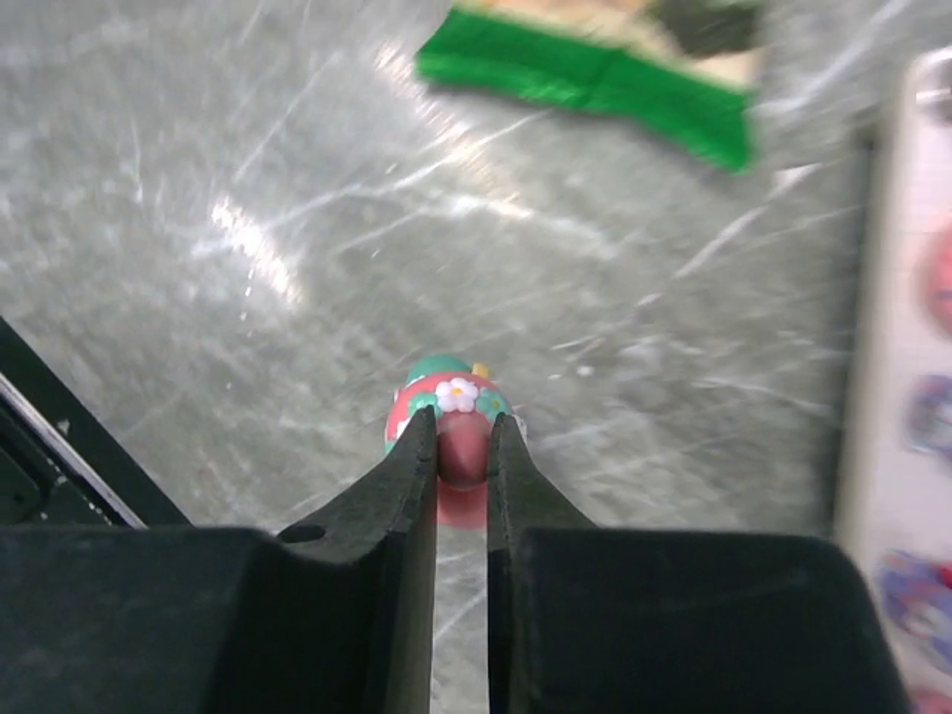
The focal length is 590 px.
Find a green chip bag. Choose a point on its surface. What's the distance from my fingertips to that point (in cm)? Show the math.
Where the fingertips would meet: pixel (466, 426), depth ~ 14.9 cm
Green chip bag: pixel (665, 63), depth ~ 27.4 cm
Ahead = object depth - fingertip depth = 27.4 - 14.9 = 12.5 cm
Right of the fingertips ~ 9.0 cm
Down from the fingertips ~ -15.5 cm
Distance = sqrt(ahead**2 + right**2 + down**2) = sqrt(12.5**2 + 9.0**2 + (-15.5)**2) = 21.9 cm
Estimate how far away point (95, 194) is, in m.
0.35
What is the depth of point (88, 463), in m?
0.37
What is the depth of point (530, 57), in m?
0.29
